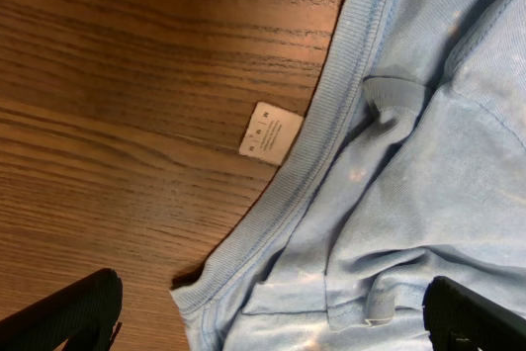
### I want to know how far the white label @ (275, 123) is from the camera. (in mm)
149 millimeters

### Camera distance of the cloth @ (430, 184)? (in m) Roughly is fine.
0.17 meters

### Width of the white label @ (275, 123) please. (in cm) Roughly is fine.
2 centimeters

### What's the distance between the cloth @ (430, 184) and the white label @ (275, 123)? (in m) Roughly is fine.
0.09 meters

